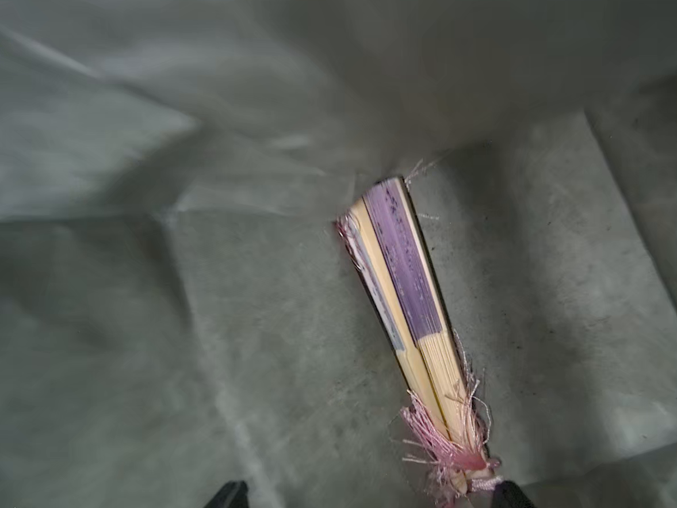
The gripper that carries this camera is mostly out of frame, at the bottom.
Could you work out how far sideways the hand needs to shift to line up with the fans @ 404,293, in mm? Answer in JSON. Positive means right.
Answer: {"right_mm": 20}
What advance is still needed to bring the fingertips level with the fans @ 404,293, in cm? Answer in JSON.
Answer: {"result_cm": 17.3}
